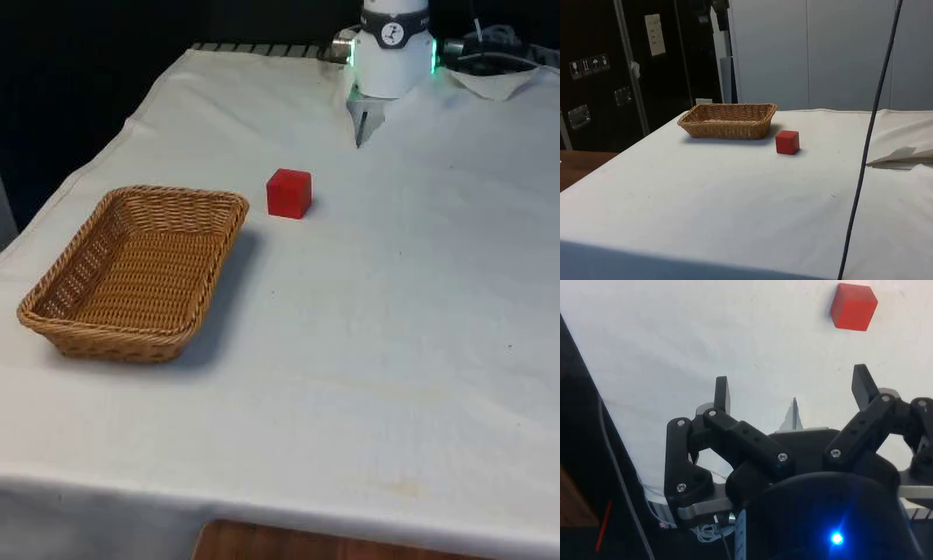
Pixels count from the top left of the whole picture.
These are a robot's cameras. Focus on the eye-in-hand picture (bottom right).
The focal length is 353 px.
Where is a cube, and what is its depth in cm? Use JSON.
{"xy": [852, 306], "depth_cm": 50.7}
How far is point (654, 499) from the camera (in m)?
0.941
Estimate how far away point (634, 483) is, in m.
1.044
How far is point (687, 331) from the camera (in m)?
0.592
